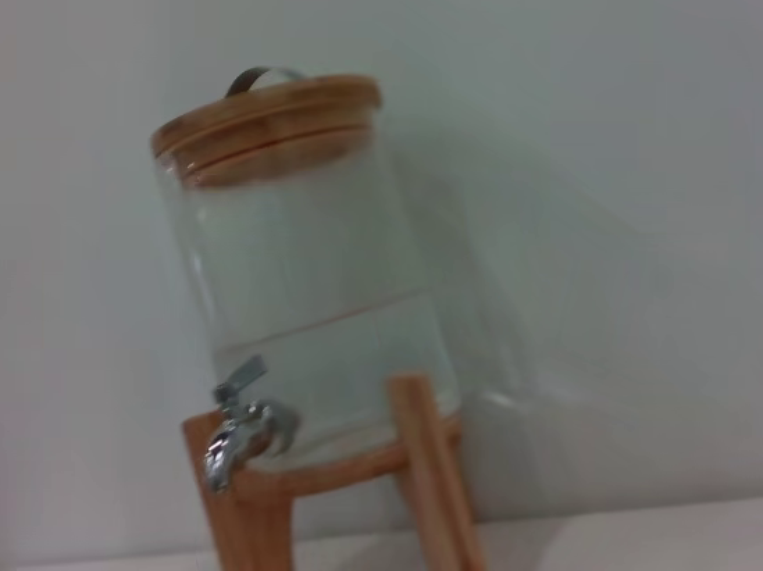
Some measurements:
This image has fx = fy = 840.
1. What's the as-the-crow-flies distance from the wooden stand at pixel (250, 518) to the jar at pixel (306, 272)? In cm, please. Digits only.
16.9
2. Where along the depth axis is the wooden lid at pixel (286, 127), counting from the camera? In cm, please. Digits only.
48.8
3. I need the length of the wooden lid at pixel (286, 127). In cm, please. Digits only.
14.4
